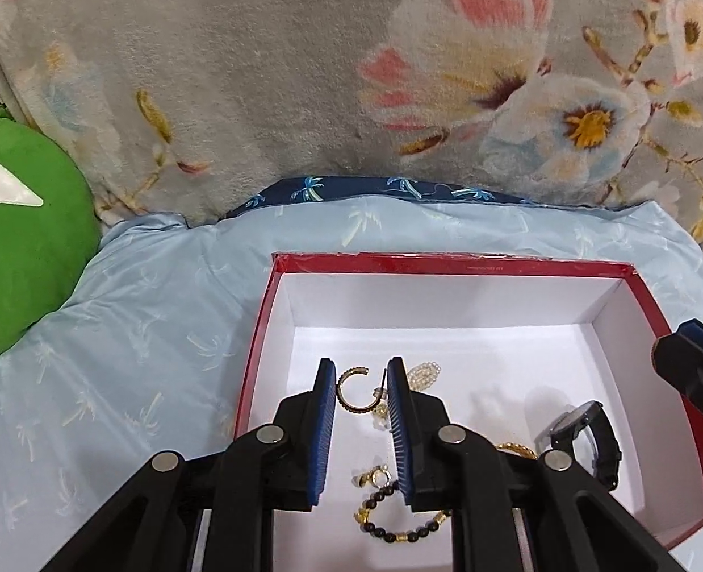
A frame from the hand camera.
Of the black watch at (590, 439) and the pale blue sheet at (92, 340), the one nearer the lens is the black watch.
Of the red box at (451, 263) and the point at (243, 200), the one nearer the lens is the red box at (451, 263).
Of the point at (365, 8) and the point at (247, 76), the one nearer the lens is the point at (365, 8).
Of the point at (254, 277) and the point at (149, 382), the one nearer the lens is the point at (149, 382).
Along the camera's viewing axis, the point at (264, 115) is 316 millimetres out.
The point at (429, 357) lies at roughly 299 millimetres from the camera.
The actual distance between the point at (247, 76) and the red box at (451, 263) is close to 250 millimetres.
